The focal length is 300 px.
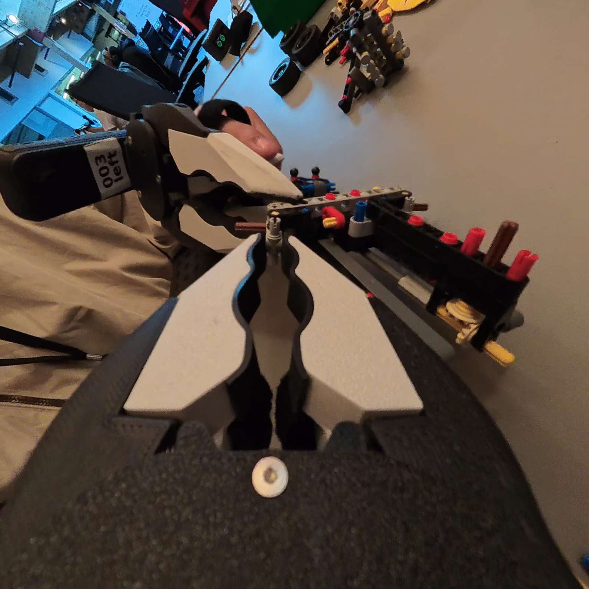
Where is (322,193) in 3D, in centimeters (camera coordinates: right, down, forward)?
(1.6, -6.0, 17.0)

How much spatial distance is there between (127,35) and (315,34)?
603.2 cm

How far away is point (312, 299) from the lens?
0.10 m

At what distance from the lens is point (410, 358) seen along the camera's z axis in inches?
3.10

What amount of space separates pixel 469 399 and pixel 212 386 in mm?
57

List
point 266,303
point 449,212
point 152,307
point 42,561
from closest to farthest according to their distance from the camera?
point 42,561 → point 449,212 → point 266,303 → point 152,307

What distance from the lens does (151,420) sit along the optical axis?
63 mm

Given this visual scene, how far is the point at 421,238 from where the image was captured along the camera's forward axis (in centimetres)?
11.4

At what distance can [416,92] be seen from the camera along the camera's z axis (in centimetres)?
23.3

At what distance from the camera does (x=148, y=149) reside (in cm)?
19.0

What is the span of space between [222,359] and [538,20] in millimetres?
276

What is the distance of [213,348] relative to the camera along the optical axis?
78mm

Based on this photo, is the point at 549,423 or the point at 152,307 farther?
the point at 152,307

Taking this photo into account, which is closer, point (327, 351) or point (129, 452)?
point (129, 452)

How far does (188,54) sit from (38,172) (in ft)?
5.20

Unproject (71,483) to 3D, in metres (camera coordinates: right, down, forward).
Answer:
(-0.039, 0.033, 0.053)

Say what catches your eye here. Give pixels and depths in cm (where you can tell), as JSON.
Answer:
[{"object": "engine sub-assembly", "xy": [370, 50], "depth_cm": 24.2}, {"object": "brown axle", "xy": [249, 226]}, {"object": "small grey connector", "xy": [272, 232], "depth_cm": 13.6}, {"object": "chassis", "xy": [420, 254], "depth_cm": 11.8}]

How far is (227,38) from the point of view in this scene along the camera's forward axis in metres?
0.74
